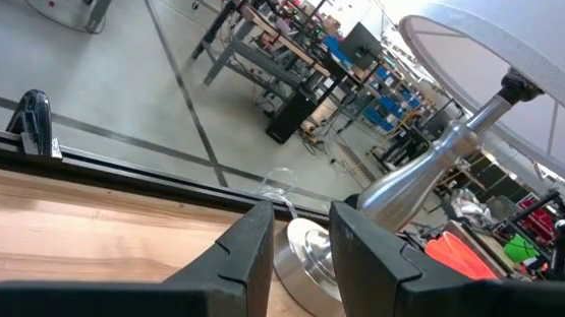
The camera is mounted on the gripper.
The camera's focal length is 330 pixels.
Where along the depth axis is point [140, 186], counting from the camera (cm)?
about 32.3 cm
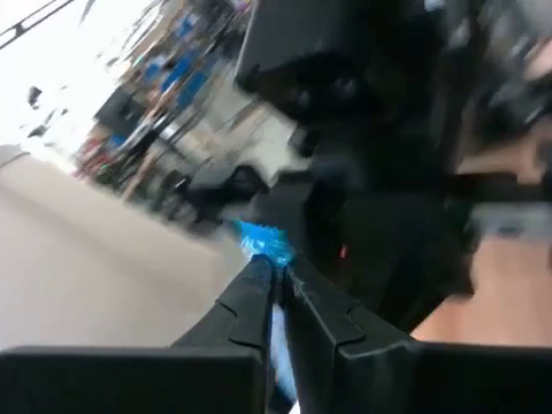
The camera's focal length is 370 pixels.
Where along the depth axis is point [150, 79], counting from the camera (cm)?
about 469.3 cm
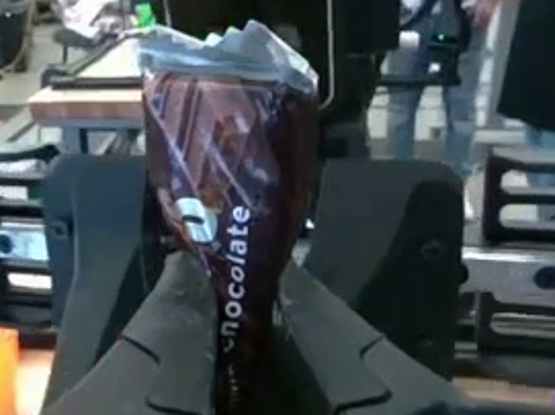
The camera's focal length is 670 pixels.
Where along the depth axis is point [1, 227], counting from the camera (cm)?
about 17.6 cm
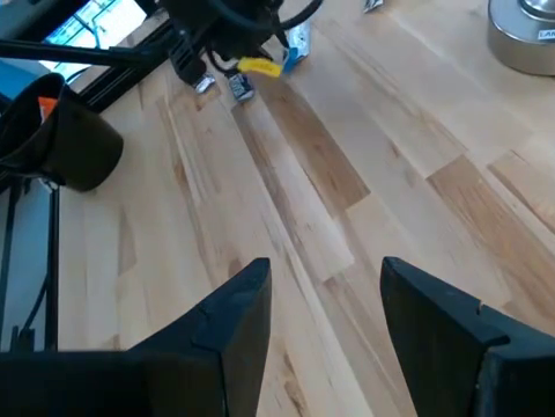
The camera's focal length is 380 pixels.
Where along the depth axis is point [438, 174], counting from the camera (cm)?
about 31.7 cm
